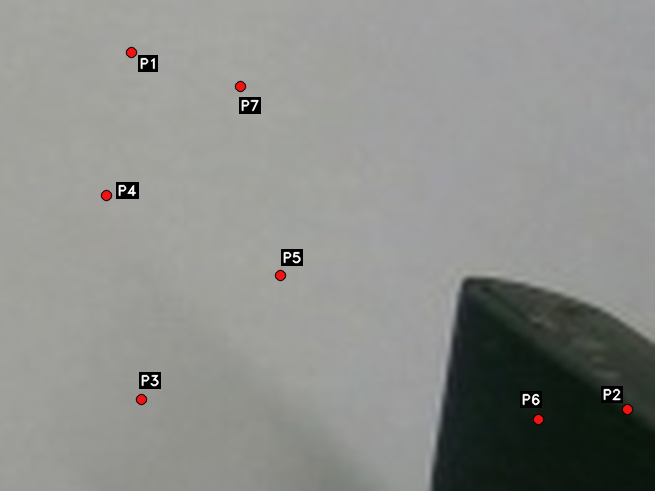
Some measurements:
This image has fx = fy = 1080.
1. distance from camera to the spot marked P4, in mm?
170 millimeters
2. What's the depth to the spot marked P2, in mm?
82 millimeters
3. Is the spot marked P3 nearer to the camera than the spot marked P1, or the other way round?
the spot marked P3
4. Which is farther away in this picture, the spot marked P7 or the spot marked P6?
the spot marked P7
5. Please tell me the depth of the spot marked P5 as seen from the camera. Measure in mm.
157 millimeters
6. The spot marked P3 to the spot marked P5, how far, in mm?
27 millimeters
